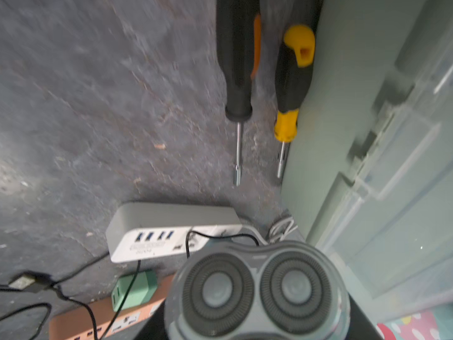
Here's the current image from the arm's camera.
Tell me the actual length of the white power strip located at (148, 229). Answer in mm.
roughly 155 millimeters
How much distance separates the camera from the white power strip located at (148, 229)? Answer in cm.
roughly 20.0 centimeters
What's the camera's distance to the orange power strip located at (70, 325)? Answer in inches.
roughly 10.1 inches
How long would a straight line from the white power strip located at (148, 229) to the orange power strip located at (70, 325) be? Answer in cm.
roughly 18.5 centimeters
